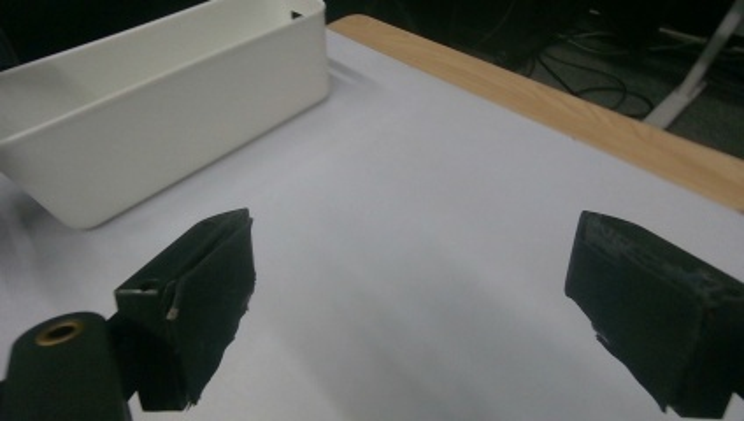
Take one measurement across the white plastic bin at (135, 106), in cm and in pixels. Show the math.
Physical size ≈ 13.2 cm
Edge pixels: (141, 26), (190, 171)
Size in pixels = √((190 - 141)² + (171 - 26)²) = 153 px
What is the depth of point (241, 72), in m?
0.31
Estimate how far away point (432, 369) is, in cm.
22.3
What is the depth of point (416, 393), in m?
0.21
